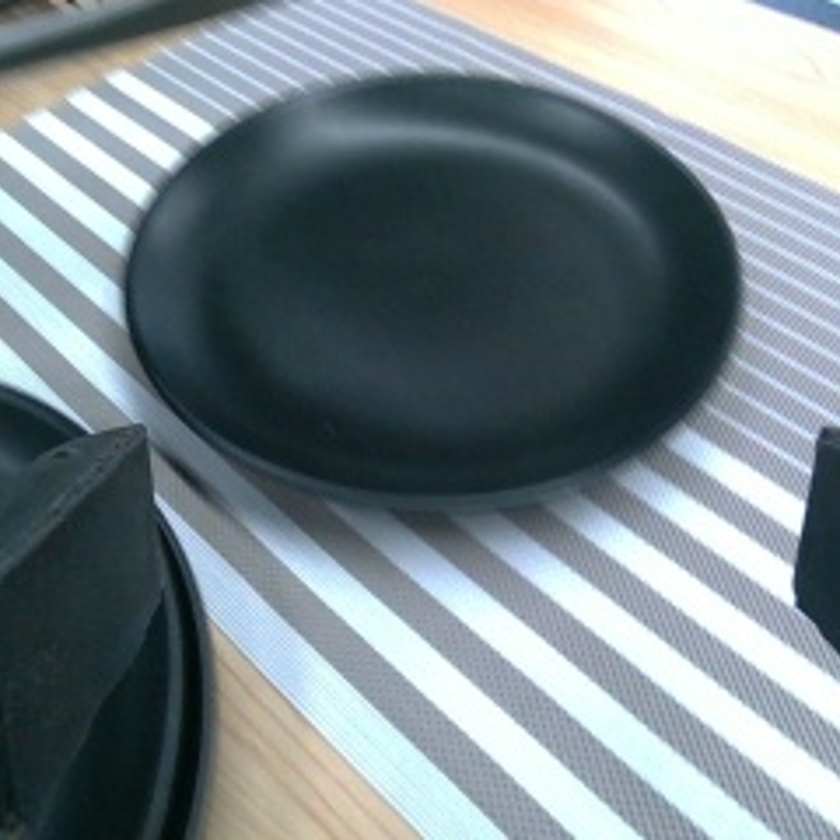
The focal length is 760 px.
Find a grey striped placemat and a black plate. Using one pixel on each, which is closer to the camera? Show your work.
Grey striped placemat: pixel (649, 631), depth ~ 21.4 cm
Black plate: pixel (439, 271), depth ~ 28.5 cm
Depths: 21.4 < 28.5
Closer to the camera: grey striped placemat
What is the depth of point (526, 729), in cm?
20.0
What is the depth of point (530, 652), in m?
0.211
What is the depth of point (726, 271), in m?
0.259
